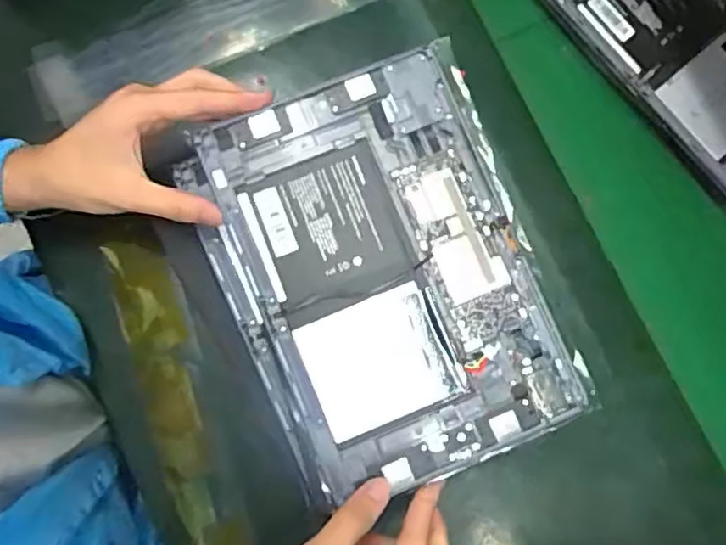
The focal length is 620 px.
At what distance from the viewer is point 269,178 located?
0.402 m

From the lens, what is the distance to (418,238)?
0.395 m

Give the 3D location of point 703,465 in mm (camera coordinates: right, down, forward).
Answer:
(262, 149, 464)

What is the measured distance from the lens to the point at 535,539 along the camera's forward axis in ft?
1.495

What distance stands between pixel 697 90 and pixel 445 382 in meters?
0.321

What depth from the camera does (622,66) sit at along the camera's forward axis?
0.486 meters

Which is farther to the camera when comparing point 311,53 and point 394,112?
point 311,53

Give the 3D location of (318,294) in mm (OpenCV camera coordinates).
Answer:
(-28, 14, 393)

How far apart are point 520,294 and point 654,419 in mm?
182

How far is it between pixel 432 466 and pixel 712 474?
0.807 feet

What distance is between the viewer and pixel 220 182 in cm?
40.6

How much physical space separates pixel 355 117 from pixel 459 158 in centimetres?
7.2

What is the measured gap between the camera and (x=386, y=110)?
0.407 meters

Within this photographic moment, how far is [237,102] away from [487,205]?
0.561 ft

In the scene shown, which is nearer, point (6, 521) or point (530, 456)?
point (6, 521)

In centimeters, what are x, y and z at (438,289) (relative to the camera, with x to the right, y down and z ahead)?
(4.8, 1.1, 39.1)

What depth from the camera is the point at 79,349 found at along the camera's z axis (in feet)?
1.483

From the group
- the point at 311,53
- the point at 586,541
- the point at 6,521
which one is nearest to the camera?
the point at 6,521

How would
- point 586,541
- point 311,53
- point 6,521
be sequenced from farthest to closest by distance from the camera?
point 311,53, point 586,541, point 6,521

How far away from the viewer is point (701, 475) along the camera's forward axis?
18.23 inches

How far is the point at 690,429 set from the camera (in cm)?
46.7

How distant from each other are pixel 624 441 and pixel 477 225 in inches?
8.63
